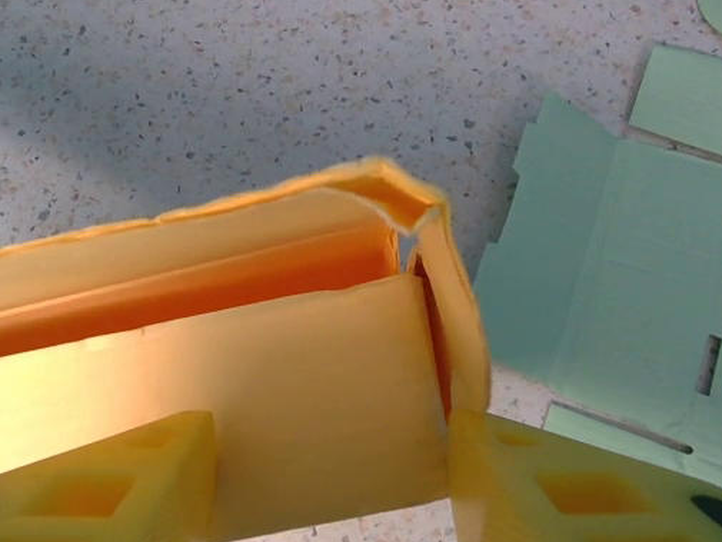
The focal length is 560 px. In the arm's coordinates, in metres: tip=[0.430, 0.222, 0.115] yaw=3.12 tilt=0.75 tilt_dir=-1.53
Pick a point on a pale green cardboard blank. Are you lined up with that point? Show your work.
Pale green cardboard blank: at (608, 283)
Where the gripper would land if it went straight down: (330, 439)
Gap right in the image ~ 0.091 m
Gap up in the image ~ 0.044 m
Image right, in the arm's axes = (cos(yaw), sin(yaw)) = (cos(3.12), sin(3.12)) = (-1.000, 0.022)
Image up, in the arm's axes = (-sin(yaw), cos(yaw)) = (-0.022, -1.000)
Move = gap right * image right + gap up * image up = 0.091 * (-1.000, 0.022) + 0.044 * (-0.022, -1.000) = (-0.092, -0.042) m
New position = tip + move = (0.430, 0.222) + (-0.092, -0.042) = (0.338, 0.180) m
Distance to move = sqrt((-0.092)**2 + (-0.042)**2) = 0.101 m
Lined up (within 0.02 m)? 0.101 >= 0.02, so no
